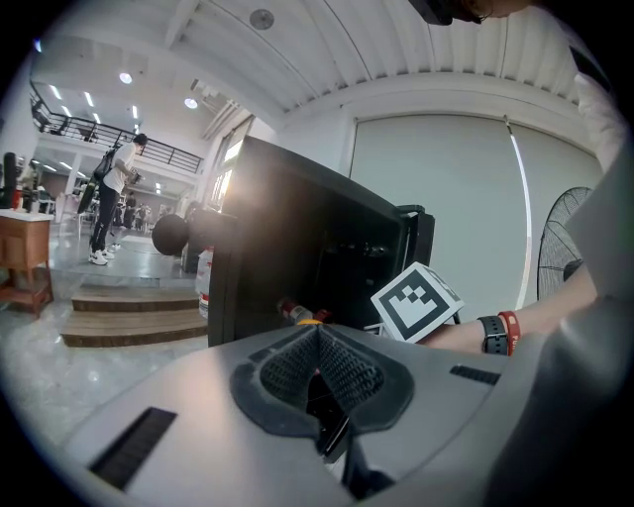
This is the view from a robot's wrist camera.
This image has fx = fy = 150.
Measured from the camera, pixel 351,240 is 414 millimetres away.
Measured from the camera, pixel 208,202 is 4367 millimetres away.
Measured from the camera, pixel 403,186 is 1284 millimetres away.
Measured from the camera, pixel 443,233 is 1083 millimetres away.
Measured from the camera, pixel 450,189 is 1045 millimetres away.
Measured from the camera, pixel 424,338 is 104 millimetres away.
